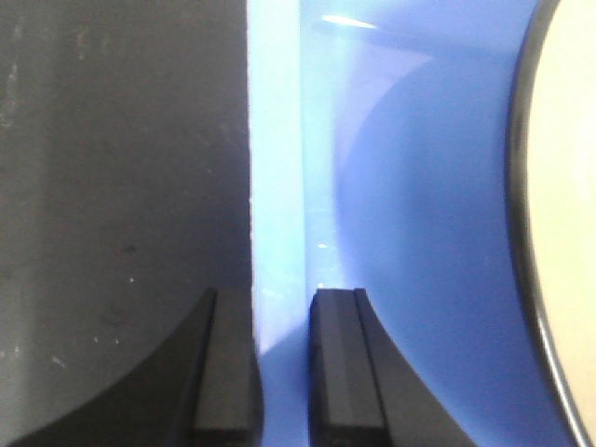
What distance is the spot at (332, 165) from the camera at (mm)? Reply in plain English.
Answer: It's about 225 mm away.
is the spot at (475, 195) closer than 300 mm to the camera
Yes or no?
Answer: yes
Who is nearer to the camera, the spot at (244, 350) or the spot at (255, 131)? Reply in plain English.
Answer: Looks like the spot at (244, 350).
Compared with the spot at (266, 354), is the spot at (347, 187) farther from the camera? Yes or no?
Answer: yes
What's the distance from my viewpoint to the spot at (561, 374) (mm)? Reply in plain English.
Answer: I'd estimate 101 mm.
